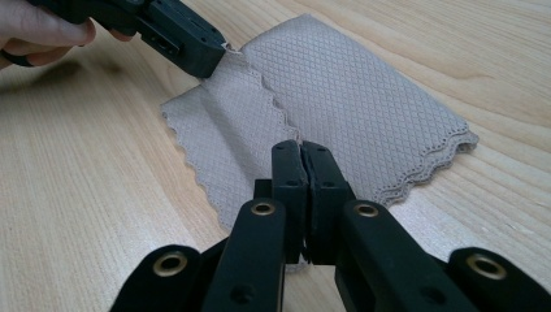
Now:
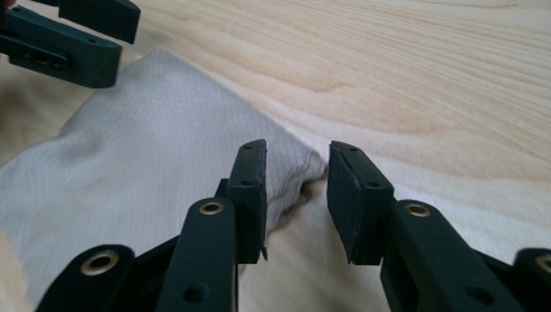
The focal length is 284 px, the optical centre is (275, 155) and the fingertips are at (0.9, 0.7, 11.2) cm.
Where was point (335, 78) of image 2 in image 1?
[474, 69]
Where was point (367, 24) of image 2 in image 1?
[507, 24]
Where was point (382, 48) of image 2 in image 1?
[524, 49]
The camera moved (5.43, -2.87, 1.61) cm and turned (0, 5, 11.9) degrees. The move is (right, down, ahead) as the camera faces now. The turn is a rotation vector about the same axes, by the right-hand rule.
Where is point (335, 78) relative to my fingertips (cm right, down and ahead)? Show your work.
In image 1: (474, 69)
Lens distortion: small
Without the rotation = (474, 69) rotated by (0, -5, -11.9) degrees = (419, 39)
Parallax in x = 419 - 335 = 84 px
Pixels from centre = 419 - 275 = 144 px
Depth = (focal length * move right - pixels from centre * move ahead) / parallax = (284 * 5.43 - 144 * 1.61) / 84 = (1542.12 - 231.84) / 84 = 1310.28 / 84 = 15.6 cm
Right of the camera = (x - centre x) * depth / focal length = (335 - 275) * 15.6 / 284 = 3.3 cm
Down from the camera = (y - centre y) * depth / focal length = (78 - 155) * 15.6 / 284 = -4.2 cm
Offset = (right, down, depth) - fingertips = (3.3, -4.2, 15.6) - (0.9, 0.7, 11.2) = (2.4, -4.9, 4.4) cm
Between the fingers? no
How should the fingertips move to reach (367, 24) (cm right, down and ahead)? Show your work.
In image 1: (507, 24)
Lens distortion: small
Without the rotation = (507, 24) rotated by (0, -5, -11.9) degrees = (439, -8)
Parallax in x = 439 - 367 = 72 px
Pixels from centre = 439 - 275 = 164 px
Depth = (focal length * move right - pixels from centre * move ahead) / parallax = (284 * 5.43 - 164 * 1.61) / 72 = (1542.12 - 264.04) / 72 = 1278.08 / 72 = 17.8 cm
Right of the camera = (x - centre x) * depth / focal length = (367 - 275) * 17.8 / 284 = 5.8 cm
Down from the camera = (y - centre y) * depth / focal length = (24 - 155) * 17.8 / 284 = -8.2 cm
Offset = (right, down, depth) - fingertips = (5.8, -8.2, 17.8) - (0.9, 0.7, 11.2) = (4.9, -8.9, 6.6) cm
Between the fingers? no
